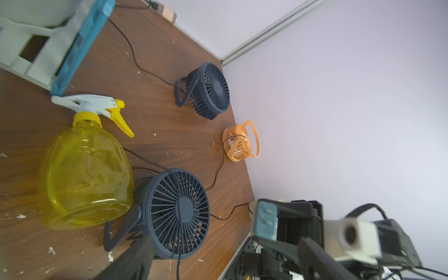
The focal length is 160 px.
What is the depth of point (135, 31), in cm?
37.3
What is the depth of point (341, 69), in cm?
55.8
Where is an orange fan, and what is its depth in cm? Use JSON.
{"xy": [238, 146], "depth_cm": 56.3}
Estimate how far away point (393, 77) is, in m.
0.493
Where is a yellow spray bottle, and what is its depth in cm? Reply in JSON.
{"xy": [86, 188], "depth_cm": 16.5}
